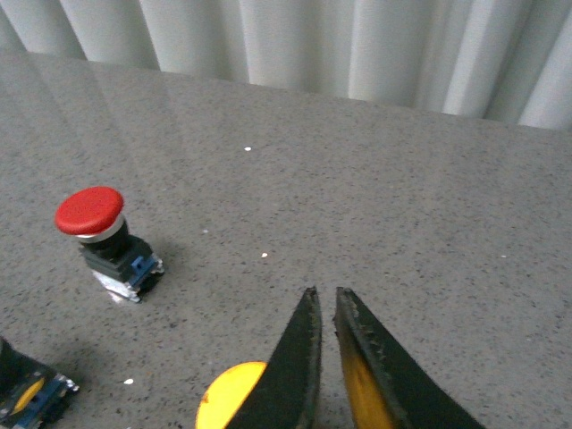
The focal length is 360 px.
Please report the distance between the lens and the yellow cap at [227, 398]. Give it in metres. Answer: around 0.136m
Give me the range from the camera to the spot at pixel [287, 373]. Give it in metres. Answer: around 0.066m
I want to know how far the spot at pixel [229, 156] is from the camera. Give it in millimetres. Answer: around 392mm
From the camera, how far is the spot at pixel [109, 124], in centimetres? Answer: around 45.2cm
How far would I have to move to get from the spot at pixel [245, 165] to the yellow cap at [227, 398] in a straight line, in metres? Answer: around 0.273m
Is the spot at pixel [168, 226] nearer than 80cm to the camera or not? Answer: yes
